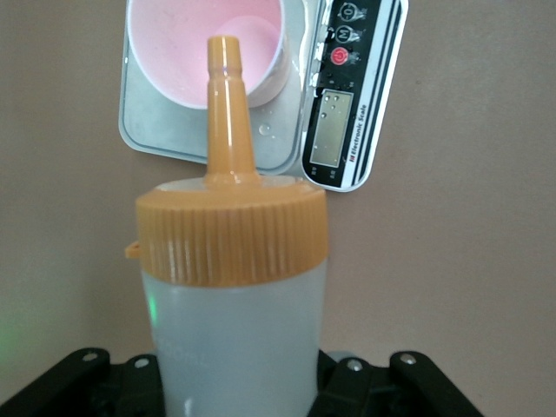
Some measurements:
What depth does the camera see the cup at <183, 52> at?
Answer: The cup at <183, 52> is at a depth of 7.8in.
Say the depth of the spot at <426, 95>.
Answer: From the lens, the spot at <426, 95> is about 9.8in away.
How far away does the sauce bottle at <233, 330> sit from the point where this was shot?
Answer: From the viewpoint of this photo, the sauce bottle at <233, 330> is 2.8in away.
Estimate the distance from the camera to the spot at <110, 32>.
Answer: The distance from the camera to the spot at <110, 32> comes out to 11.5in.
I'd like the distance from the camera to the spot at <234, 236>.
Answer: The z-distance from the camera to the spot at <234, 236> is 2.6in.
